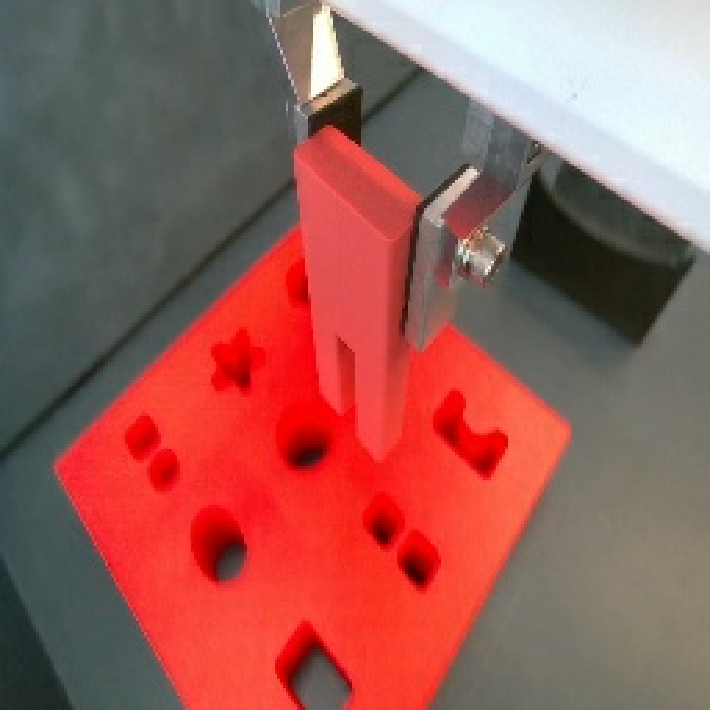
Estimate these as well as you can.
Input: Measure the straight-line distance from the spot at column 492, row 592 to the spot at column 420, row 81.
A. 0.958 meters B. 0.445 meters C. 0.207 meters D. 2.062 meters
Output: B
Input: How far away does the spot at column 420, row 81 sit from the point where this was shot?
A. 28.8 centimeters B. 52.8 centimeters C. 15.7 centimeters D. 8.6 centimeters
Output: B
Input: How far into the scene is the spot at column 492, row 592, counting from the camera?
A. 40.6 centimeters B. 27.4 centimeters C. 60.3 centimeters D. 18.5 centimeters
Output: B
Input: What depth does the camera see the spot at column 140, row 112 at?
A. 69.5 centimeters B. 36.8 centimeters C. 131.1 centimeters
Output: B
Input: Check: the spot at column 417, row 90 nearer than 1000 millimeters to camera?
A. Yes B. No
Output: A
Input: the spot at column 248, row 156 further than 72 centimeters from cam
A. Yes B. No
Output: B
